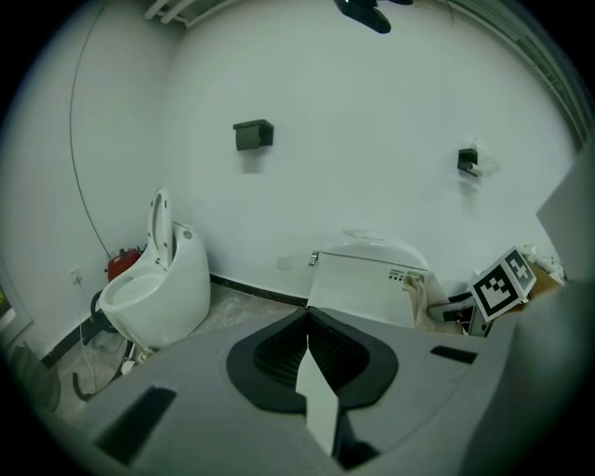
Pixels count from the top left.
### What depth does the camera see point [259, 110] at in centimetres?
Measured from the camera, point [259, 110] is 56.1 cm away.

### what depth is the tank @ [367, 280] at
[centimetres]
The tank @ [367, 280] lies at roughly 41.8 cm from the camera.

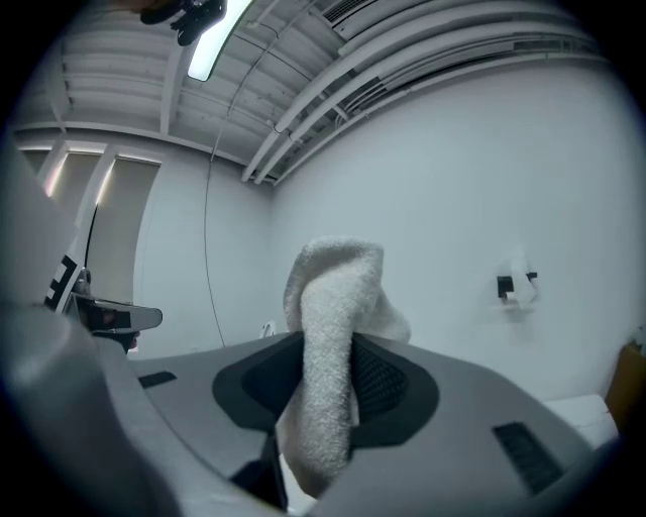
### What depth does the camera see the cloth @ [329, 353] at in centimetres?
Measured from the camera, the cloth @ [329, 353] is 9.0 cm away.

### what depth is point [325, 225] at
[centimetres]
Point [325, 225] lies at roughly 127.6 cm from the camera.

